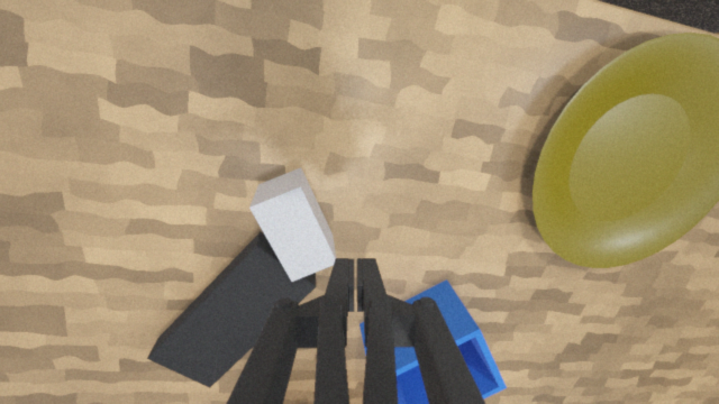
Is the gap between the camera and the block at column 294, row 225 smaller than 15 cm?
No
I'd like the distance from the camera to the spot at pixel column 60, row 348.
26.3 cm
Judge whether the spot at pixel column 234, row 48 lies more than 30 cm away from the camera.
No
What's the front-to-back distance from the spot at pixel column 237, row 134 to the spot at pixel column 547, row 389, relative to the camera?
16.2 cm
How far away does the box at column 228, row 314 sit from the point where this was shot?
24.8 cm
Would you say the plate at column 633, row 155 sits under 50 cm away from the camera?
Yes
